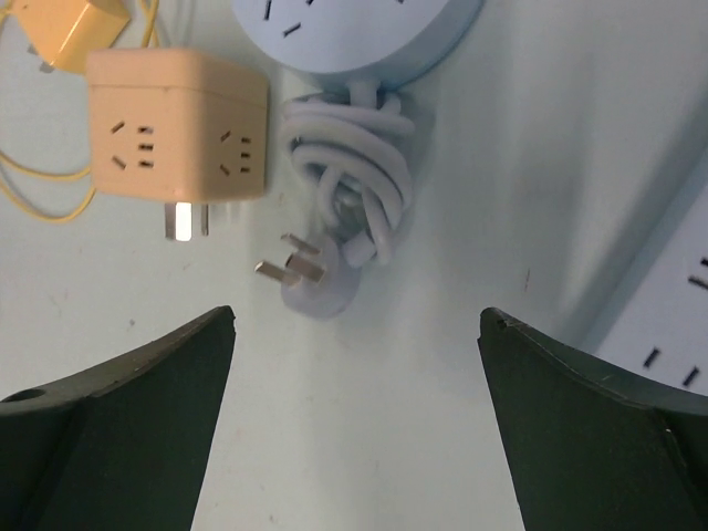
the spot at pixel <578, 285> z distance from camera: 6.7 inches
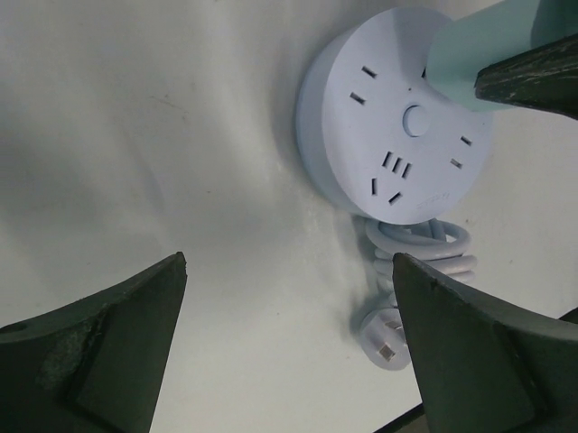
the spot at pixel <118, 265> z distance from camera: 6.4 inches
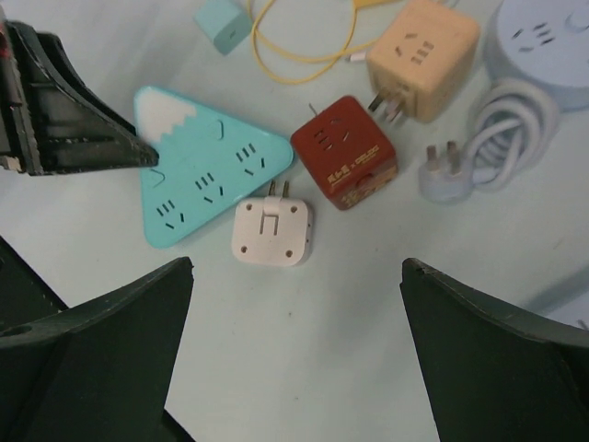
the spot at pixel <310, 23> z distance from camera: 13.1 inches
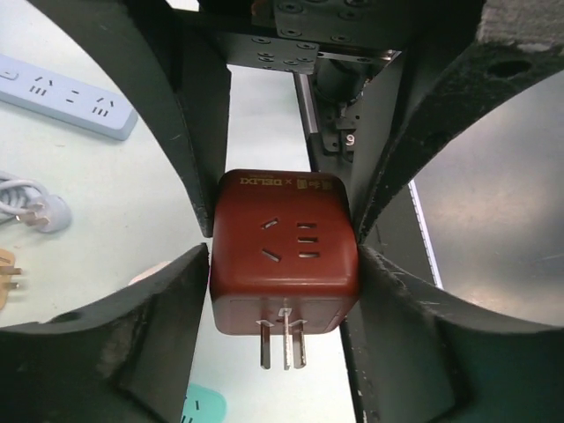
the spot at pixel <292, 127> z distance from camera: 17.8 inches
